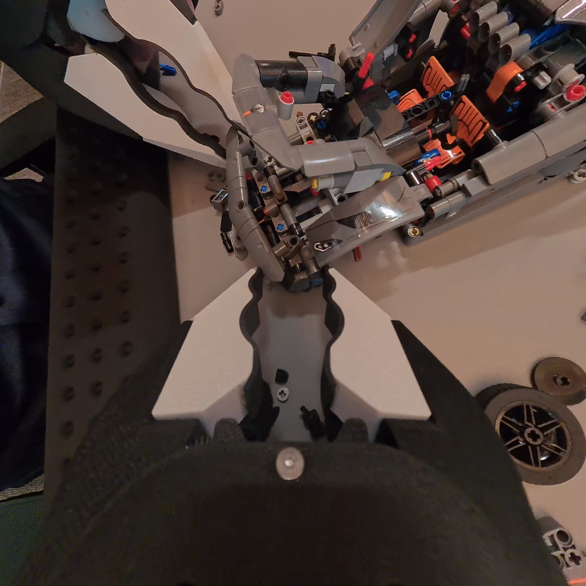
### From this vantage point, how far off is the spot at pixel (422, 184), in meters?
0.120 meters.

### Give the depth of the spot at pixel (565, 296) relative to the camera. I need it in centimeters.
13.7 centimeters.

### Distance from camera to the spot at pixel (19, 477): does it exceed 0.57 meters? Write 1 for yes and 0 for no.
0

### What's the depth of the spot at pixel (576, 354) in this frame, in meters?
0.131 meters.

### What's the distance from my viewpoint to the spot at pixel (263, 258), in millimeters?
135 millimeters.

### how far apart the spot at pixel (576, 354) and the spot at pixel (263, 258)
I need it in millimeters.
175 millimeters.

